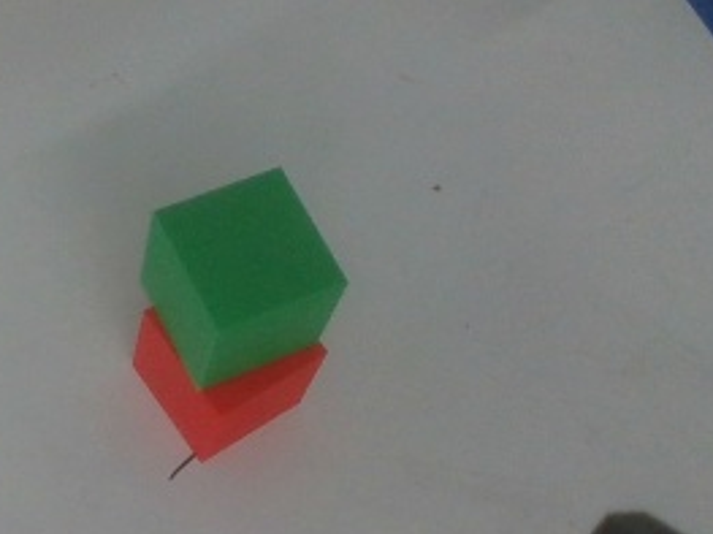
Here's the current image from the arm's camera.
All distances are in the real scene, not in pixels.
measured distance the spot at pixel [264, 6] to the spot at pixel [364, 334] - 18.2 cm.
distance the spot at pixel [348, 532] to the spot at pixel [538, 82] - 25.1 cm.
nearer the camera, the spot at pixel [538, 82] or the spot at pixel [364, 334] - The spot at pixel [364, 334].
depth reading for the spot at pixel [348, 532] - 47.1 cm.
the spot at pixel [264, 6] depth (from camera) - 60.1 cm.
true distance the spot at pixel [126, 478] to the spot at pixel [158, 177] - 14.3 cm.
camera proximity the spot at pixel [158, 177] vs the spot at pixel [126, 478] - The spot at pixel [126, 478].
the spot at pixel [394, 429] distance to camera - 49.9 cm.
